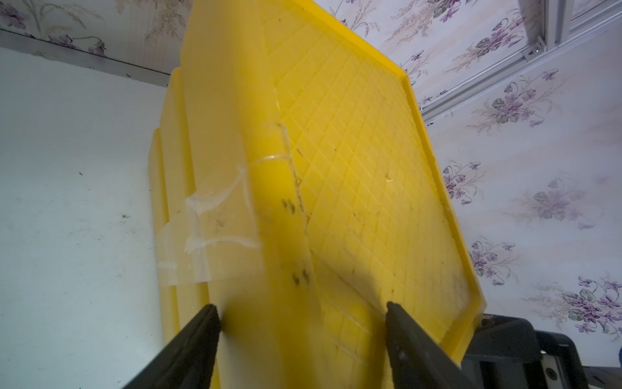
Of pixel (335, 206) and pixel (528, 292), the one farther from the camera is pixel (528, 292).
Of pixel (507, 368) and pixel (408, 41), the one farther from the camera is pixel (408, 41).
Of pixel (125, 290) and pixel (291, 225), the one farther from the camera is pixel (125, 290).
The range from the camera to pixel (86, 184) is 21.1 centimeters.
